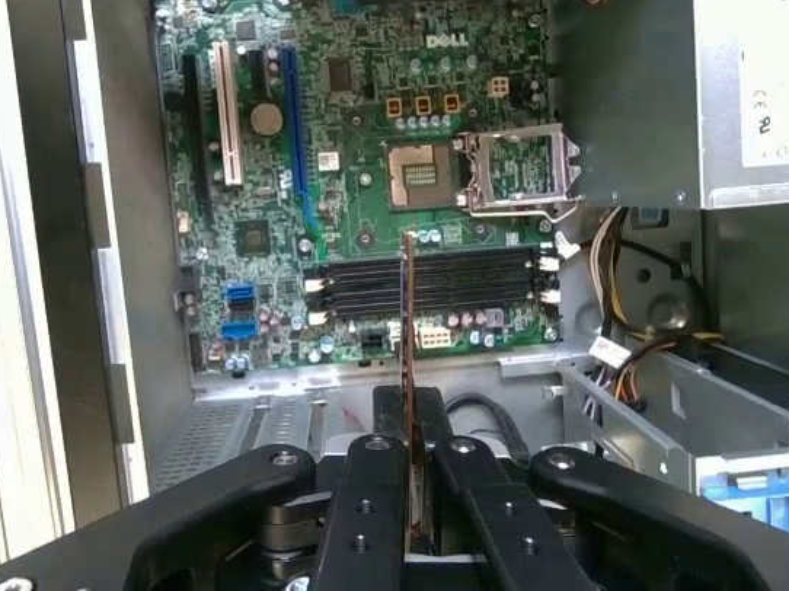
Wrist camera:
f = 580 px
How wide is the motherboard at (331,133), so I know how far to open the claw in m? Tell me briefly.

The true width of the motherboard at (331,133) is 0.244 m.

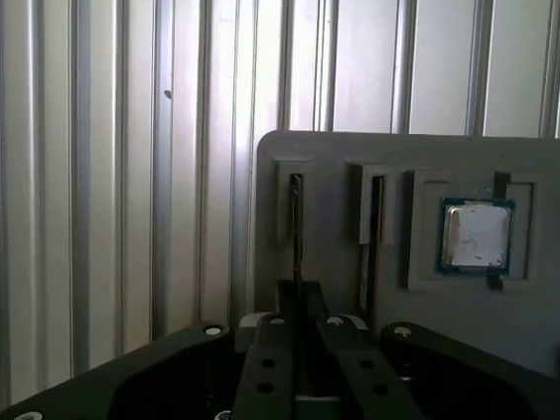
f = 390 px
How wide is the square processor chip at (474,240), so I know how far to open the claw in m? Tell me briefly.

The true width of the square processor chip at (474,240) is 0.035 m.

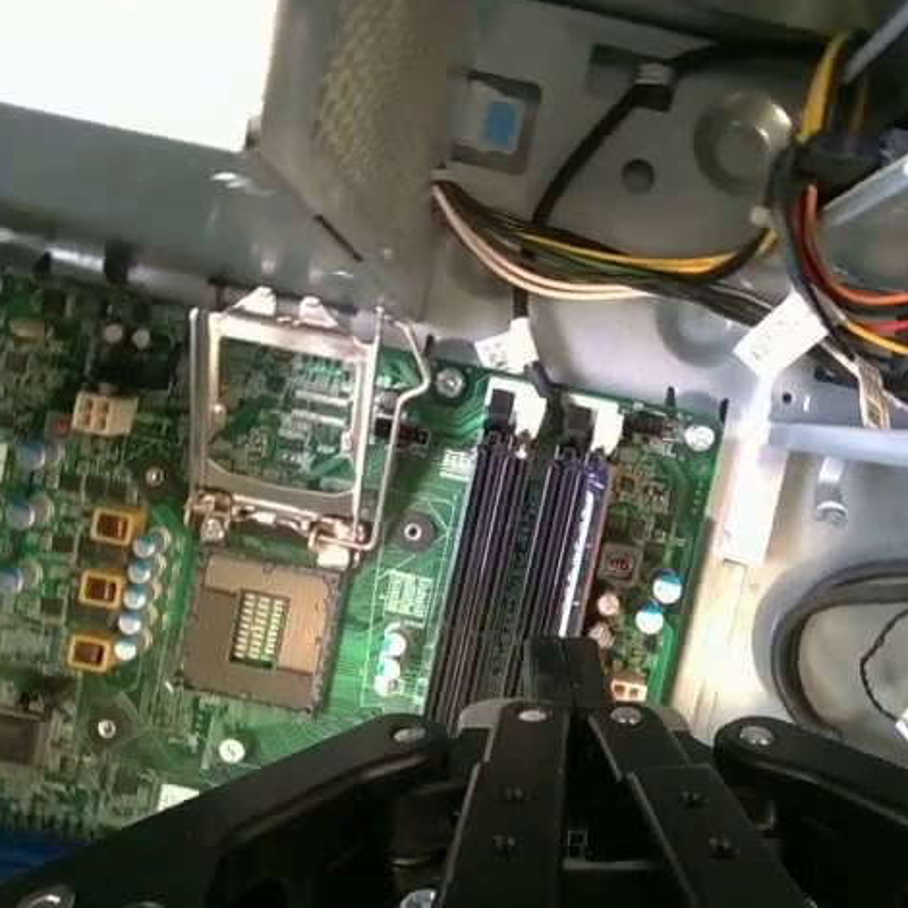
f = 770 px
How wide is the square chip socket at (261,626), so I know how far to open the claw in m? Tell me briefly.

The true width of the square chip socket at (261,626) is 0.040 m.

